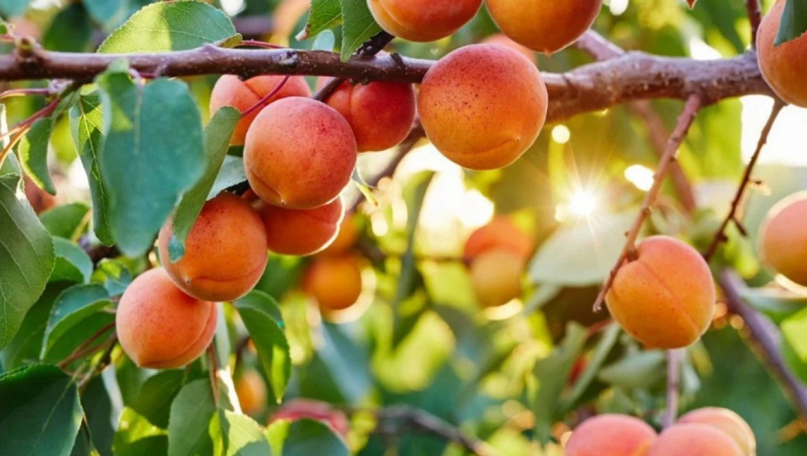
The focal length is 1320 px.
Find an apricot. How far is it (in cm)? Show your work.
Position in the image: (481, 106)
Endpoints: (422, 124), (545, 88)
Span in the image = √((545 − 422)² + (124 − 88)²) = 128 px
Physical span ≈ 4.7 cm
Distance = focal length × physical span / span in the image = 1320 × 4.7 / 128 = 48.5 cm
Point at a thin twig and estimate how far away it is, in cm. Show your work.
Position in the image: (654, 189)
Endpoints: (596, 311), (695, 94)
Span in the image = √((695 − 596)² + (311 − 94)²) = 239 px
Physical span ≈ 10.1 cm
Distance = focal length × physical span / span in the image = 1320 × 10.1 / 239 = 55.8 cm
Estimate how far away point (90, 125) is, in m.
0.502
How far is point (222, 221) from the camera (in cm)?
50.0
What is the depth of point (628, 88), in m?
0.614
